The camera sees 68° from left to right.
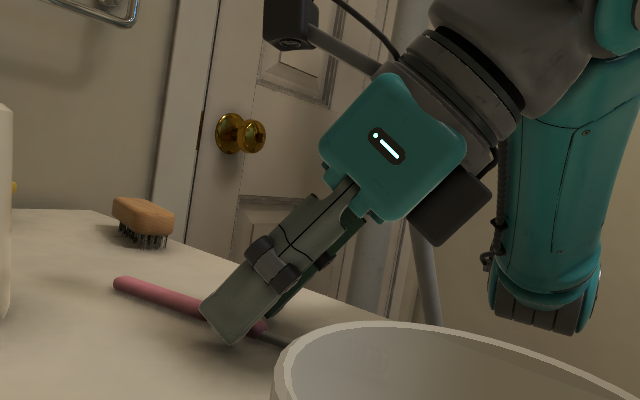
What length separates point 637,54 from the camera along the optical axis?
22.1cm

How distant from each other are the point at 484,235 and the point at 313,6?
1300 millimetres

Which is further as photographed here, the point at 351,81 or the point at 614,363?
the point at 614,363

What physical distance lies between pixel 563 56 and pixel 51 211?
1.694ft

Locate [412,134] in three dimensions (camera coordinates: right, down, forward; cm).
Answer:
(3.9, -2.7, 19.8)

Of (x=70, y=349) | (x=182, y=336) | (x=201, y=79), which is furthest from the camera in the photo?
(x=201, y=79)

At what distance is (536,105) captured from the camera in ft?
0.690

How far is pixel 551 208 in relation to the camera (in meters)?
0.308

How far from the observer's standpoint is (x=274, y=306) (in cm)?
27.9

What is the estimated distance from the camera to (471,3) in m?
0.199

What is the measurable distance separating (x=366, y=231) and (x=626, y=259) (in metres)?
0.861

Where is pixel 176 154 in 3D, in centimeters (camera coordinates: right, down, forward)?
(-20.9, -6.6, 68.9)

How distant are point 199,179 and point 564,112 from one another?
23.44 inches

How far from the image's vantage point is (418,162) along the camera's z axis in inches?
7.79

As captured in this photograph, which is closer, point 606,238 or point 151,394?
point 151,394

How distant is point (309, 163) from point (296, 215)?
749 mm

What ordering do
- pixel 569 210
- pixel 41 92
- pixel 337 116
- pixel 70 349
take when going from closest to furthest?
1. pixel 70 349
2. pixel 569 210
3. pixel 41 92
4. pixel 337 116

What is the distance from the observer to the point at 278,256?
0.216m

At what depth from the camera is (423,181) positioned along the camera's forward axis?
0.198 meters

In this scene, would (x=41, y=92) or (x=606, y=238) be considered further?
(x=606, y=238)

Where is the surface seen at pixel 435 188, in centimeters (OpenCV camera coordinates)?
(5.3, -0.5, 21.6)

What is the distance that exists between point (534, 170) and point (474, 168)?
0.098 metres

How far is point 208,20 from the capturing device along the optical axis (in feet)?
2.269
